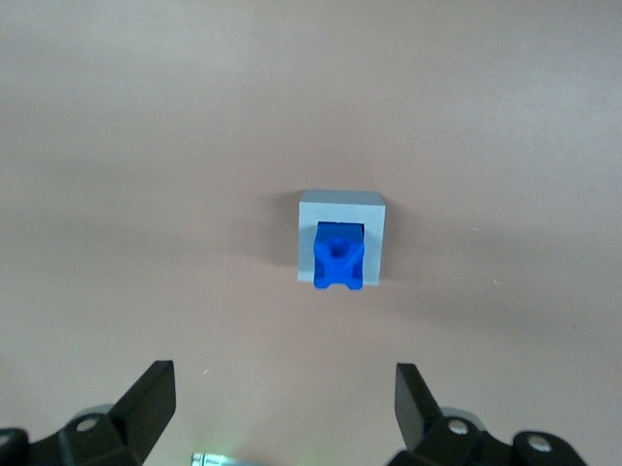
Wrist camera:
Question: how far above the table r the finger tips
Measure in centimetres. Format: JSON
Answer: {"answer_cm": 33.2}

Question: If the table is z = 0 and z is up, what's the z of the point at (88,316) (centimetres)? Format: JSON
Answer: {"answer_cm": 0.0}

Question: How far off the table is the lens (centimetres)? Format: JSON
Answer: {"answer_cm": 46.4}

